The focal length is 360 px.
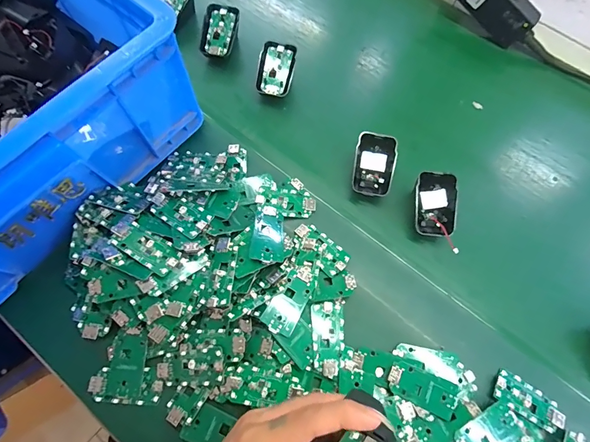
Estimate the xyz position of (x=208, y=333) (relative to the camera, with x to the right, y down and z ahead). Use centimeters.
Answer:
(-8.1, 10.6, 34.1)

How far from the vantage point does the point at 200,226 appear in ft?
1.117

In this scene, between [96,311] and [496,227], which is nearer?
[96,311]

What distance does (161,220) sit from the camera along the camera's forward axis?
34.7 centimetres

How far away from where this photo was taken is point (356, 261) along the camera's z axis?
0.373 m

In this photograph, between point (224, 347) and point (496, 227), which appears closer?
point (224, 347)

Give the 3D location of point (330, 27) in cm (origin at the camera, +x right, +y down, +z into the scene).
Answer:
(5.3, -28.8, 53.4)

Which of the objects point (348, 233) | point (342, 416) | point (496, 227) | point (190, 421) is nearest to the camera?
point (342, 416)

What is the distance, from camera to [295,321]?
13.16 inches

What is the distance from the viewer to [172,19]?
1.006ft

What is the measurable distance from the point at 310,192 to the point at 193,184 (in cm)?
12.6

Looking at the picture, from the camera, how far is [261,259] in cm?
33.4

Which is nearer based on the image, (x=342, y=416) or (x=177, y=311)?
(x=342, y=416)

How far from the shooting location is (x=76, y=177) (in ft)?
1.151

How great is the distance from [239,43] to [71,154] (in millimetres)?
307

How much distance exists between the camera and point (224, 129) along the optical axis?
17.14 inches

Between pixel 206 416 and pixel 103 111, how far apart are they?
11.13 inches

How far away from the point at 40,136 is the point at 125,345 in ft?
0.640

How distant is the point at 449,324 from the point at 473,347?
2.9cm

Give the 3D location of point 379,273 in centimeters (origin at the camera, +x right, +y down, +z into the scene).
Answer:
(8.9, 5.5, 37.3)

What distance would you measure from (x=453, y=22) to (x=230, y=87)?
38.3 centimetres

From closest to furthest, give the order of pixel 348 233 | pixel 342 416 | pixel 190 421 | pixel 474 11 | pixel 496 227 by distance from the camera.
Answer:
pixel 342 416, pixel 190 421, pixel 348 233, pixel 496 227, pixel 474 11

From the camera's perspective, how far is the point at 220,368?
0.324 m
